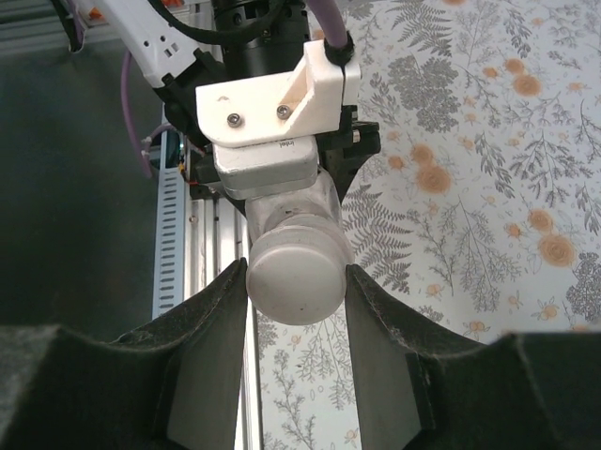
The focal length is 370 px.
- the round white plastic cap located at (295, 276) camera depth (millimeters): 138
